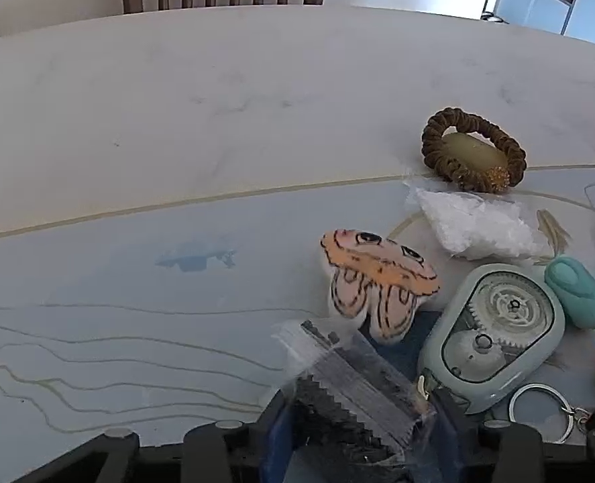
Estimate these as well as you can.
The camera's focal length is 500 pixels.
Of the surface at x=583, y=115 and the marble-patterned desk at pixel x=98, y=117, the camera is farther from the surface at x=583, y=115.
Straight-line distance, the surface at x=117, y=339 to the marble-patterned desk at pixel x=98, y=117: 7.2 inches.
The distance from the camera to the surface at x=117, y=339 is 7.6 inches.
Comparing how far the surface at x=21, y=263 and the surface at x=121, y=94 are from the camera, the farther is the surface at x=121, y=94.
